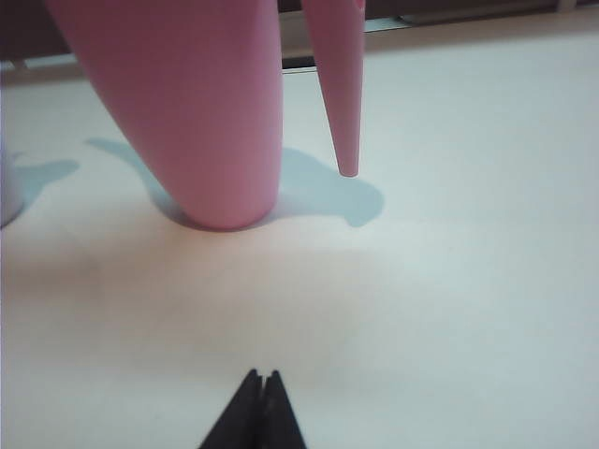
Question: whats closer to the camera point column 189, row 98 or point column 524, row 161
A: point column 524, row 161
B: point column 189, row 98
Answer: B: point column 189, row 98

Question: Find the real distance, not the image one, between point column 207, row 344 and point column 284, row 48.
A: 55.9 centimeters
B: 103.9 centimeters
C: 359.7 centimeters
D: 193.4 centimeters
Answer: A: 55.9 centimeters

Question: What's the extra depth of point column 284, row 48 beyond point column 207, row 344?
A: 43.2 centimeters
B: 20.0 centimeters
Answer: A: 43.2 centimeters

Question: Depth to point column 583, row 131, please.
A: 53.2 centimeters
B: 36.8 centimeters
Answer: B: 36.8 centimeters

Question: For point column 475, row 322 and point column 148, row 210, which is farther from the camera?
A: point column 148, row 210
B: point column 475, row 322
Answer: A: point column 148, row 210

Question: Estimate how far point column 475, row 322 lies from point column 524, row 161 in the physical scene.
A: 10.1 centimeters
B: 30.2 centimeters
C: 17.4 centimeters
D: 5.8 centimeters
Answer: C: 17.4 centimeters

